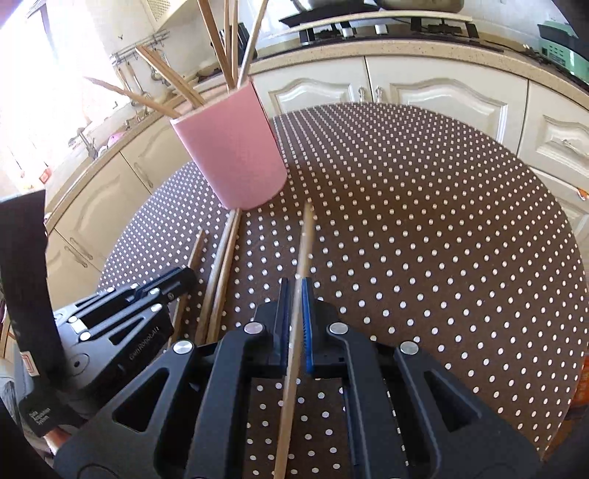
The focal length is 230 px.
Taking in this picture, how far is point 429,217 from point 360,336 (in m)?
0.123

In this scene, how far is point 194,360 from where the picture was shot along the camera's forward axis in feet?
0.204

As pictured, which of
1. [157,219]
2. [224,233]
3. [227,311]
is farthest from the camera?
[157,219]

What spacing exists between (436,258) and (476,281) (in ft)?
0.113

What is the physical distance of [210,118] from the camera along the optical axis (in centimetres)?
15.4

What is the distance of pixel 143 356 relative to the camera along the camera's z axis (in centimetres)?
7.7

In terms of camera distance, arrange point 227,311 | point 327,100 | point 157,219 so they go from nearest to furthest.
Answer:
1. point 227,311
2. point 157,219
3. point 327,100

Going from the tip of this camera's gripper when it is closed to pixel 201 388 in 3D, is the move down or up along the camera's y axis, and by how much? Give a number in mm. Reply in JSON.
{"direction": "down", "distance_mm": 20}

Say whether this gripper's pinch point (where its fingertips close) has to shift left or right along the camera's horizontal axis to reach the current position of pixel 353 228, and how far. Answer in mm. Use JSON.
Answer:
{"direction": "right", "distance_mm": 43}

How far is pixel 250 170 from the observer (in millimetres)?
200

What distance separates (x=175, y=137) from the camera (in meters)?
0.875

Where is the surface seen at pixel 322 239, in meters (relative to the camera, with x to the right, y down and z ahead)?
(0.020, 0.010, 0.176)

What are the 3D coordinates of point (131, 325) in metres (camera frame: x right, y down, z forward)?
(-0.085, 0.051, 0.086)

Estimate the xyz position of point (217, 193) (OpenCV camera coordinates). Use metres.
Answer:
(-0.082, -0.035, 0.223)

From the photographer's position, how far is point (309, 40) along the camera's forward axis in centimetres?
61.6

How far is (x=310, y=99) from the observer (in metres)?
0.617

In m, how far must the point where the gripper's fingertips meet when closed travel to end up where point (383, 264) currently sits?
0.061

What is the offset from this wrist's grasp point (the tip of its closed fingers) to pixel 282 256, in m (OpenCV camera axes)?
(-0.012, -0.014, 0.045)

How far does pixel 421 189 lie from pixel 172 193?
33.2cm

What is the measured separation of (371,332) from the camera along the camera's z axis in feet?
0.386

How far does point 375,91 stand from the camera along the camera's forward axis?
0.482 m

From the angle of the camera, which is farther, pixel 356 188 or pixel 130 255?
pixel 130 255

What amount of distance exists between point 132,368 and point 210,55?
1.861 meters

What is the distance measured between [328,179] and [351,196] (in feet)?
0.116

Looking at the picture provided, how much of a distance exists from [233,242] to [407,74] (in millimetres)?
524

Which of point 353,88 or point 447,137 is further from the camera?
point 353,88
